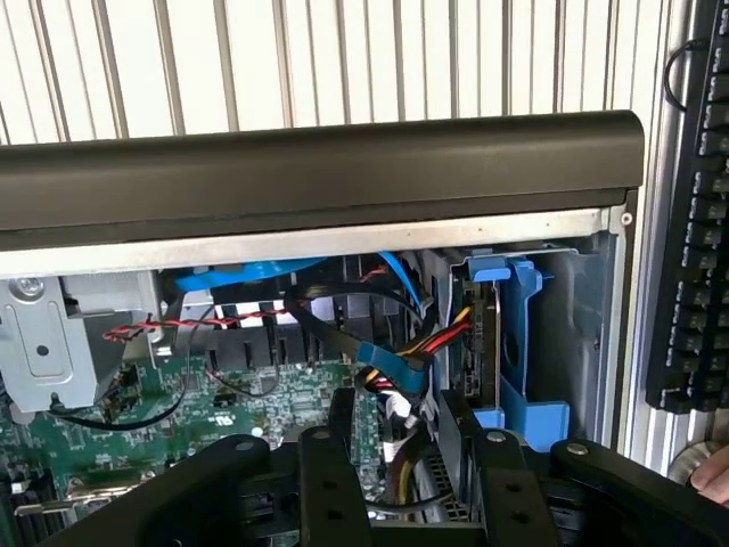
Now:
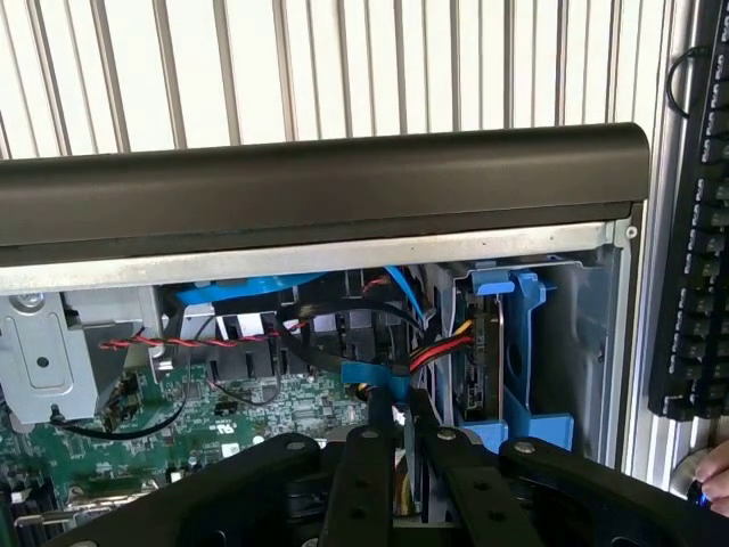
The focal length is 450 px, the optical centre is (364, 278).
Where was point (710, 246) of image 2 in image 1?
[707, 239]
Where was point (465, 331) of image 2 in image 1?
[463, 318]
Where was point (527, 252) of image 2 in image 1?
[523, 238]
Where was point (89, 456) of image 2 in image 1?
[88, 447]
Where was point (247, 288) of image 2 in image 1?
[245, 274]
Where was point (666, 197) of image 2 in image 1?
[664, 190]
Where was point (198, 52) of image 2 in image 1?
[197, 45]
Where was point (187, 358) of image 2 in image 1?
[186, 349]
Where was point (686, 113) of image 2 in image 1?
[683, 106]
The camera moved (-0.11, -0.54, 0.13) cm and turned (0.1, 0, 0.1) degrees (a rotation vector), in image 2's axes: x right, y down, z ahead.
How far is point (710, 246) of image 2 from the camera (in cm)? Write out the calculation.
In image 1: (707, 239)
Lens distortion: small
Corrected for the turn = (707, 239) rotated by (-0.1, 0, -0.1) degrees = (707, 239)
Parallax in y = 239 - 246 = -7 px, too small to triangulate
Estimated depth ≈ 33.2 cm
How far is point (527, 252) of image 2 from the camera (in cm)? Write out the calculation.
In image 1: (523, 238)
Lens distortion: small
Corrected for the turn = (523, 238) rotated by (-0.1, 0, -0.1) degrees = (523, 239)
Parallax in y = 239 - 252 = -13 px
Pixels from centre = 239 - 278 = -39 px
Depth = (focal length · move down - pixels from centre · move ahead) / parallax = (450 · (-0.54) - (-39) · 0.13) / (-13) = (-243 - (-5.07)) / (-13) = -237.93 / (-13) = 18.3 cm
